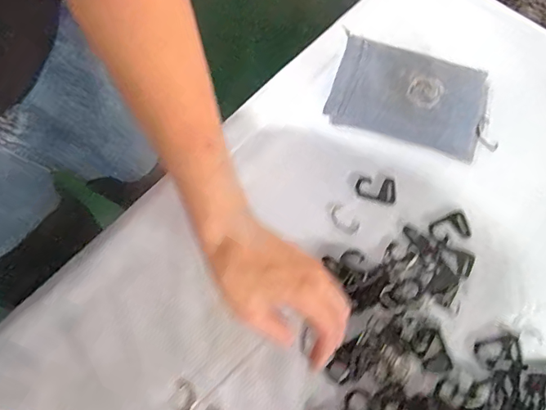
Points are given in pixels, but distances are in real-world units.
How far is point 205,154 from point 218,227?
4.9 centimetres

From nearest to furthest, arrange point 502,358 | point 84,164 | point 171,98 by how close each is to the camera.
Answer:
point 171,98, point 502,358, point 84,164

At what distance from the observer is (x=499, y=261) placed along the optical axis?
1.496 ft

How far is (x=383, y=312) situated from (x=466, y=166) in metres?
0.19

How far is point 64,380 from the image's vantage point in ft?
1.43

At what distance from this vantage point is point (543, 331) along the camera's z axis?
426mm

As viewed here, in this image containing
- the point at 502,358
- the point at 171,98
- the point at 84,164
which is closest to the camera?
the point at 171,98

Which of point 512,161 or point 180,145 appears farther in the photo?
point 512,161

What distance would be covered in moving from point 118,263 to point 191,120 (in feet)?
0.72

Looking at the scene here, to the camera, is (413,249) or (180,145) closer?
(180,145)

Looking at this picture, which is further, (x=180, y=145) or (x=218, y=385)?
(x=218, y=385)

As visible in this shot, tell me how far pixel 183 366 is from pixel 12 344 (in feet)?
0.52

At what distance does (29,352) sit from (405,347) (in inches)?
13.65

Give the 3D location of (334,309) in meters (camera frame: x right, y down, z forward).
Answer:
(0.046, 0.077, 0.344)

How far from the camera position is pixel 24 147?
42.2 centimetres

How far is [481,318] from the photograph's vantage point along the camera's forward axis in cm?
43.5

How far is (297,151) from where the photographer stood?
517 millimetres

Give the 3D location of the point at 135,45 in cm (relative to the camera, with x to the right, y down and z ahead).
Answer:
(-8.4, -9.8, 29.3)

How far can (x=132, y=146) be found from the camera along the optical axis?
1.588 feet

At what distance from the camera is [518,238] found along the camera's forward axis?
0.46m

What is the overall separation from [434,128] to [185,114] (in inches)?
11.88

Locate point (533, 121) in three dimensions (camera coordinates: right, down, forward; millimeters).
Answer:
(304, -97, 527)

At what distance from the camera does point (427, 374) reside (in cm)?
41.9
